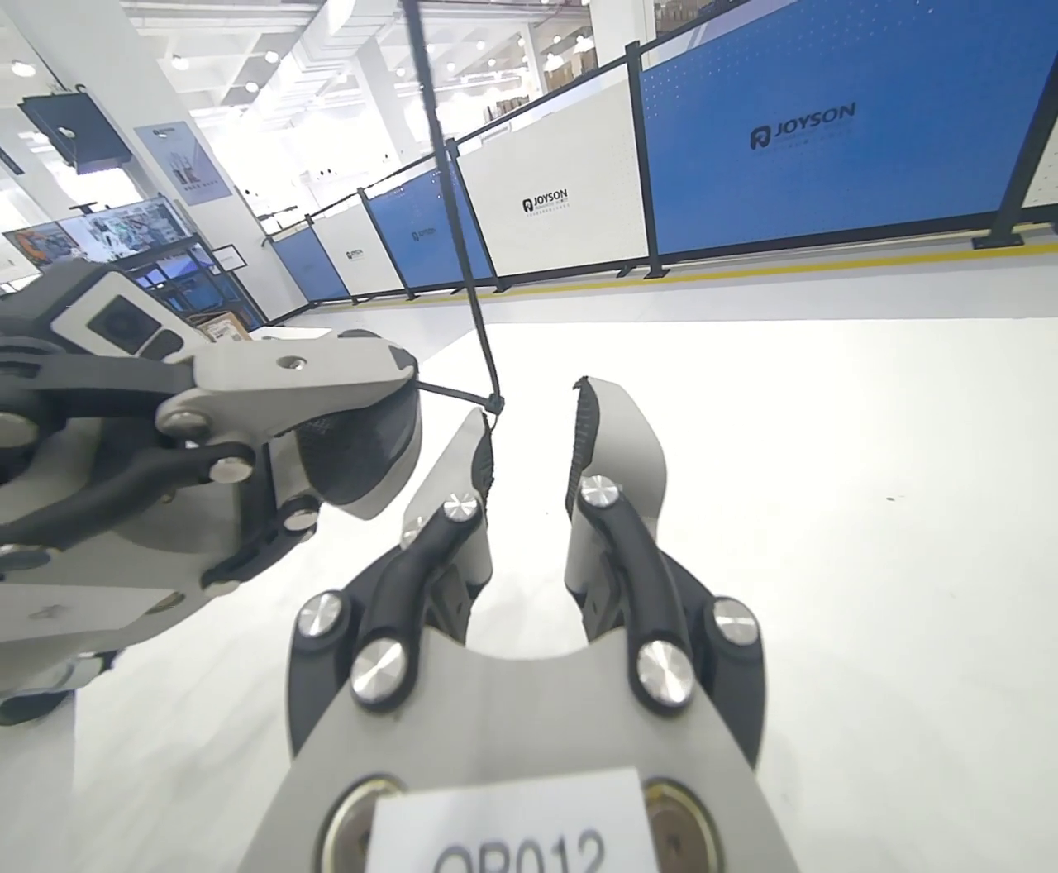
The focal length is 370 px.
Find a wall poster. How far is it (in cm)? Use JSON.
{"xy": [183, 161], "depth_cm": 378.5}
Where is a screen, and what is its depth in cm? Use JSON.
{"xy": [107, 226], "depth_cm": 348.3}
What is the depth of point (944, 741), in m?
0.133
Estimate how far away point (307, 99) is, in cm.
508.3
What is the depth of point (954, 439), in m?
0.225
